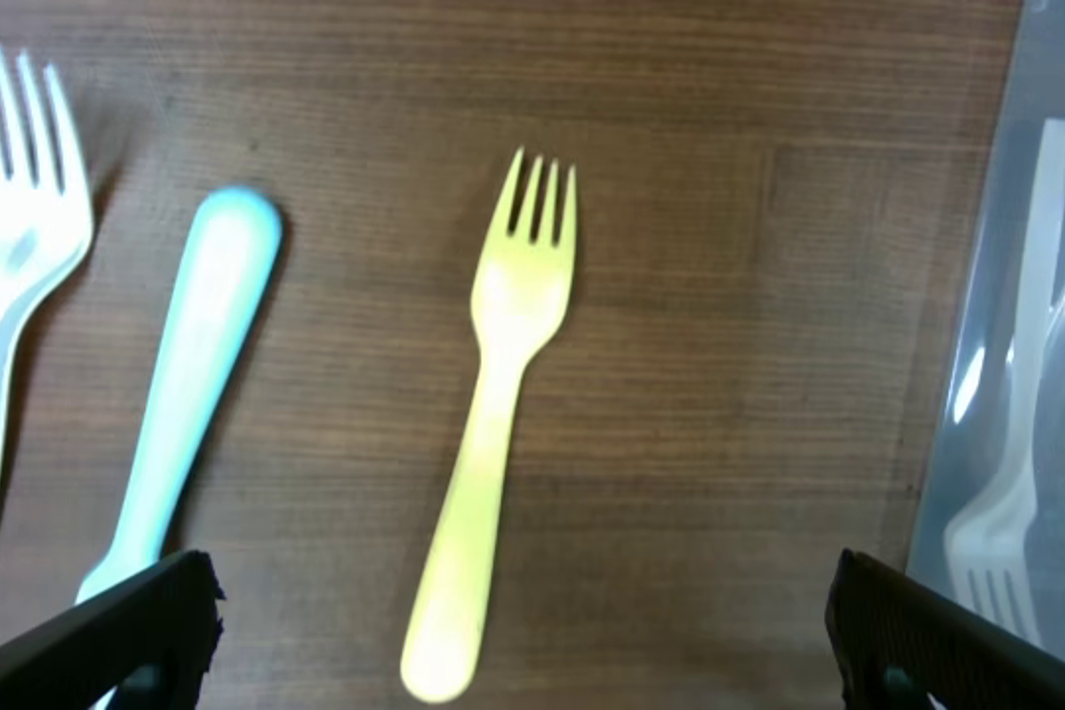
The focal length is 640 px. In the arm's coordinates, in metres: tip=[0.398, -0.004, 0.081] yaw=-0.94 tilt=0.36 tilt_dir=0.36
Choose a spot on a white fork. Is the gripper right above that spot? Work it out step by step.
White fork: pixel (32, 237)
Where the gripper would land: (489, 437)
Gap right in the picture ≈ -0.122 m
Gap up in the picture ≈ 0.055 m
Picture right, in the arm's axes = (cos(yaw), sin(yaw)) = (cos(-0.94), sin(-0.94)) = (0.590, -0.808)
Picture up, in the arm's axes = (-sin(yaw), cos(yaw)) = (0.808, 0.590)
Move = gap right * picture right + gap up * picture up = -0.122 * (0.590, -0.808) + 0.055 * (0.808, 0.590) = (-0.028, 0.131) m
Goal = tip + move = (0.398, -0.004) + (-0.028, 0.131) = (0.370, 0.127) m
Distance to move = sqrt((-0.028)^2 + 0.131^2) = 0.134 m
Lined up (within 0.02 m)? 0.134 >= 0.02, so no
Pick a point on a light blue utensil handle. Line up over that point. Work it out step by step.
Light blue utensil handle: pixel (233, 239)
Where the gripper would land: (489, 437)
Gap right in the picture ≈ -0.070 m
Gap up in the picture ≈ 0.056 m
Picture right, in the arm's axes = (cos(yaw), sin(yaw)) = (cos(-0.94), sin(-0.94)) = (0.590, -0.808)
Picture up, in the arm's axes = (-sin(yaw), cos(yaw)) = (0.808, 0.590)
Move = gap right * picture right + gap up * picture up = -0.070 * (0.590, -0.808) + 0.056 * (0.808, 0.590) = (0.004, 0.090) m
Goal = tip + move = (0.398, -0.004) + (0.004, 0.090) = (0.402, 0.086) m
Distance to move = sqrt(0.004^2 + 0.090^2) = 0.090 m
Lined up before the move (within 0.02 m)? 0.090 >= 0.02, so no
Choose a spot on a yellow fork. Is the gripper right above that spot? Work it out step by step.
Yellow fork: pixel (521, 284)
Where the gripper would land: (489, 437)
Gap right in the picture ≈ 0.009 m
Gap up in the picture ≈ 0.044 m
Picture right, in the arm's axes = (cos(yaw), sin(yaw)) = (cos(-0.94), sin(-0.94)) = (0.590, -0.808)
Picture up, in the arm's axes = (-sin(yaw), cos(yaw)) = (0.808, 0.590)
Move = gap right * picture right + gap up * picture up = 0.009 * (0.590, -0.808) + 0.044 * (0.808, 0.590) = (0.041, 0.019) m
Goal = tip + move = (0.398, -0.004) + (0.041, 0.019) = (0.439, 0.015) m
Distance to move = sqrt(0.041^2 + 0.019^2) = 0.045 m
Lined up (within 0.02 m)? 0.045 >= 0.02, so no
